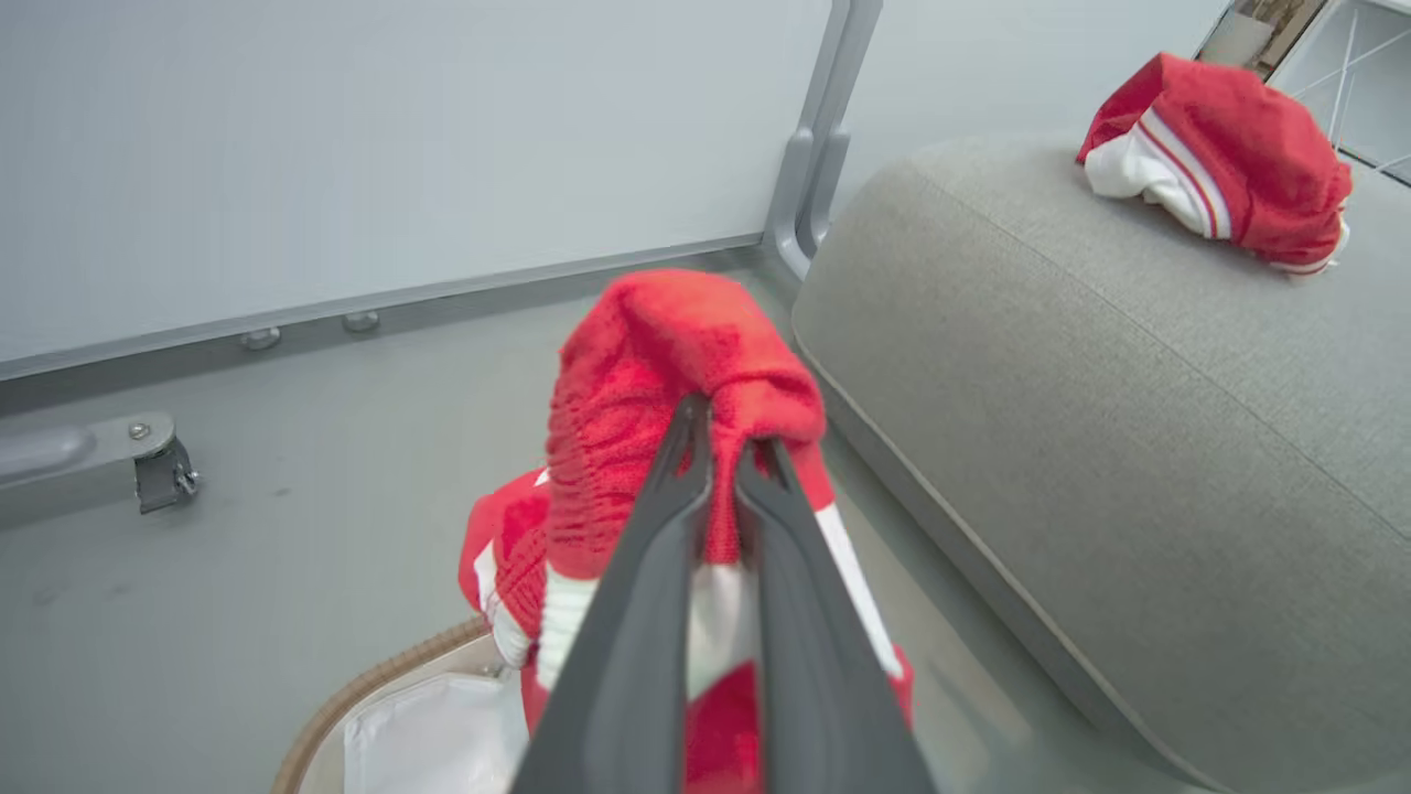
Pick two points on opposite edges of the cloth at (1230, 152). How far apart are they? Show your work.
Actual span ≈ 10.1 cm
Edge pixels: (1197, 232), (1260, 82)
Apparent span = √((1260 - 1197)² + (232 - 82)²) = 163 px
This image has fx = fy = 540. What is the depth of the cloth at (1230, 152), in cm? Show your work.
Depth = focal length · actual span / apparent span = 540 · 10.1 / 163 = 33.5 cm
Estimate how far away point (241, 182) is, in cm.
44.0
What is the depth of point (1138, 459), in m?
0.345
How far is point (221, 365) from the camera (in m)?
0.561
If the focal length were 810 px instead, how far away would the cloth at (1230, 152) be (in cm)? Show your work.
Depth = focal length · actual span / apparent span = 810 · 10.1 / 163 = 50.2 cm
